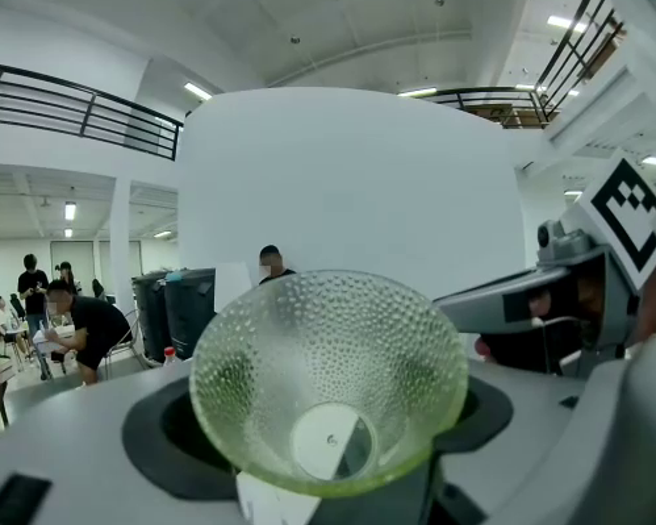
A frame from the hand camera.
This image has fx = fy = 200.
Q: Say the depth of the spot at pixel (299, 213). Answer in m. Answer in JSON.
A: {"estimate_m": 1.74}
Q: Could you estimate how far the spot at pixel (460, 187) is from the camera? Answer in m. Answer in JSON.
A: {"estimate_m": 1.26}
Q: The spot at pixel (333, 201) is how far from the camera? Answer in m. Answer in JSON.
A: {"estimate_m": 1.62}
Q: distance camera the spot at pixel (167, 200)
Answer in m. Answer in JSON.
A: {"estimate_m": 2.84}
